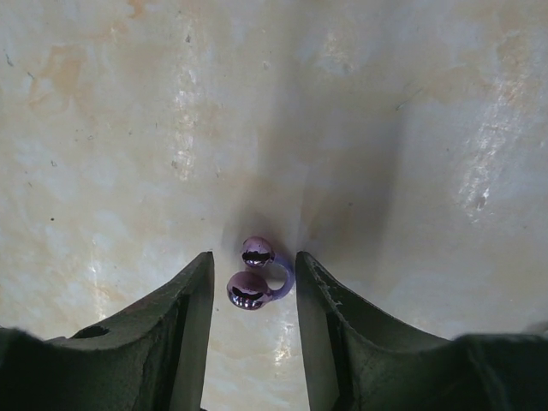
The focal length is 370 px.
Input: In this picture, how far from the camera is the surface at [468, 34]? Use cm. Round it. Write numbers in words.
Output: Eleven centimetres
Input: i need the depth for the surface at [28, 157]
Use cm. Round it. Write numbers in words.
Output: Seventeen centimetres
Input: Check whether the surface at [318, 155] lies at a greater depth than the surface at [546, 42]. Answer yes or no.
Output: Yes
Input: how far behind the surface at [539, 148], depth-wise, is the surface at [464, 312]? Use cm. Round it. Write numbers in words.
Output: Three centimetres
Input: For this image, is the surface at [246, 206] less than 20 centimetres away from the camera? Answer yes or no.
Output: Yes
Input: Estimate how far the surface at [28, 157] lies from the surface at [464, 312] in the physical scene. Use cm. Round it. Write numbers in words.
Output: Twenty centimetres
